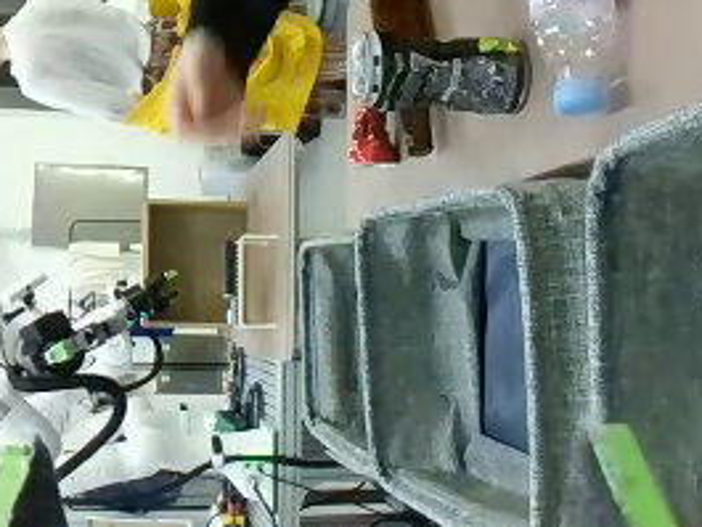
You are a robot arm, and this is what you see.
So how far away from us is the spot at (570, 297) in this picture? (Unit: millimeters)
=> ~509 mm.
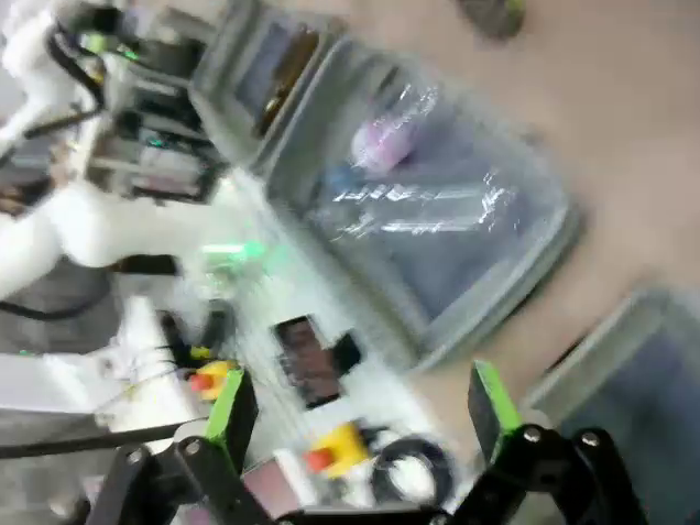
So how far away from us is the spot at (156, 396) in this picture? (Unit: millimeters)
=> ~873 mm.
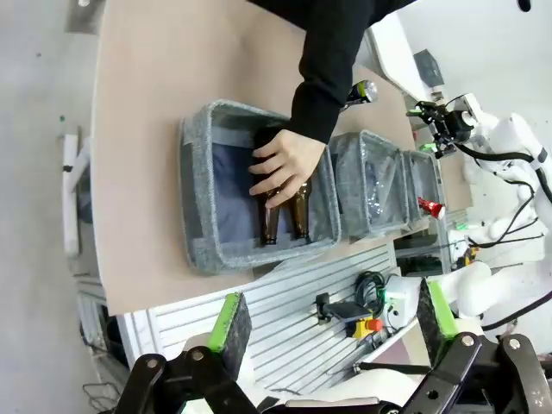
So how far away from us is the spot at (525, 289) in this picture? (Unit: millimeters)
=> ~716 mm.
